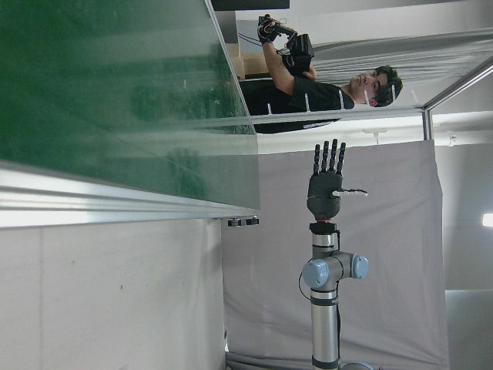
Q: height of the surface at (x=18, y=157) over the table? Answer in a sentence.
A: Its height is 0.0cm.
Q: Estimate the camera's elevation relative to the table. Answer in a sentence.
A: It's 8.3cm up.
